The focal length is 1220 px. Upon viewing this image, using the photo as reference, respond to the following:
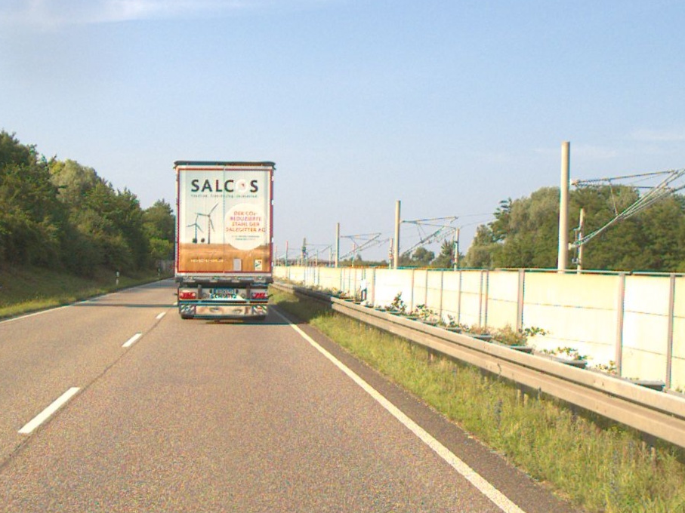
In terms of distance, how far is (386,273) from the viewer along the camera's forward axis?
79.4 metres

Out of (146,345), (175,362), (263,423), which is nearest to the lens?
(263,423)

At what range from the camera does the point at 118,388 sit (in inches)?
582

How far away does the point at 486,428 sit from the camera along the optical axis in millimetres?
10937

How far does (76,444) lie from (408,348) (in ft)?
32.1

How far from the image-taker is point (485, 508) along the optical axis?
25.6 ft

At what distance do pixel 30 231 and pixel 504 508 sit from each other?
62.7 m

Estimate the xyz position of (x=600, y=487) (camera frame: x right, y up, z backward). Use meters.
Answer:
(1.66, -1.42, -7.99)

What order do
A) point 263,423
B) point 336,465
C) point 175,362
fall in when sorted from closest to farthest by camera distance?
point 336,465 → point 263,423 → point 175,362

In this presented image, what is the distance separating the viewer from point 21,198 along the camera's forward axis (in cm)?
7400

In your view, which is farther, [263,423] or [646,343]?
[646,343]

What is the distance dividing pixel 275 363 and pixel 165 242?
12624mm

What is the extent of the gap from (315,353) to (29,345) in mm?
5310

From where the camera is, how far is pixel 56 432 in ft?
35.4

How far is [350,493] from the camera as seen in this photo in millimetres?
8248

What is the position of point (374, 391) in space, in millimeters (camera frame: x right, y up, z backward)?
(379, -1573, -14937)

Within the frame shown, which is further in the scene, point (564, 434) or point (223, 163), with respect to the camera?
point (223, 163)

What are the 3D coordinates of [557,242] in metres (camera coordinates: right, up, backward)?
(7.58, 0.47, -43.83)

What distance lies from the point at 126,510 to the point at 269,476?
151 cm

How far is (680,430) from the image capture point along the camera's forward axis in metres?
8.10

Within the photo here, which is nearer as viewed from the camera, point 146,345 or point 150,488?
point 150,488

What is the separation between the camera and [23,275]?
202ft

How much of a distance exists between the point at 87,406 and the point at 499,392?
4.32 m
